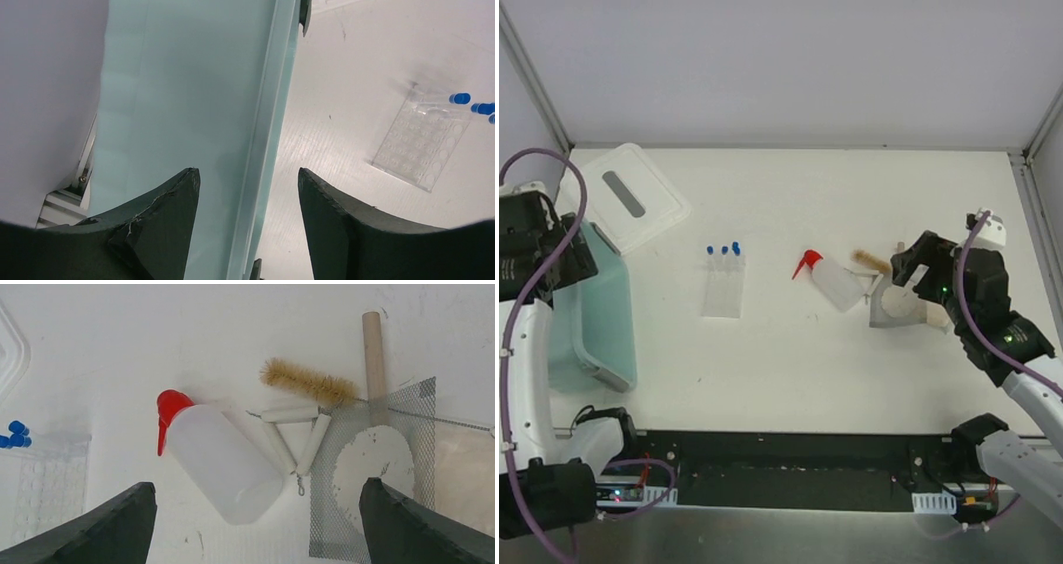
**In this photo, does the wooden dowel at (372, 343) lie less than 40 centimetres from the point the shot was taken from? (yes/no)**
Yes.

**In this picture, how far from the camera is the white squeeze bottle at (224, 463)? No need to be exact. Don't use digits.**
Thirty-three centimetres.

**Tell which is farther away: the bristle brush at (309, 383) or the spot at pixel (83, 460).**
The spot at pixel (83, 460).

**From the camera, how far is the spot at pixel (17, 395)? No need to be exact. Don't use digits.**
Fifty-seven centimetres.

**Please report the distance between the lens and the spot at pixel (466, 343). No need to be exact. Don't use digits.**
Thirty-one centimetres.

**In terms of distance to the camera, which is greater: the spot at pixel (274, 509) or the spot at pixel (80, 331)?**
The spot at pixel (80, 331).

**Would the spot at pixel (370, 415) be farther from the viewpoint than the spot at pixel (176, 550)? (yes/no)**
No.

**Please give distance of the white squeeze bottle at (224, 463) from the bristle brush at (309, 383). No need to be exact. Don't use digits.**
Ten centimetres.

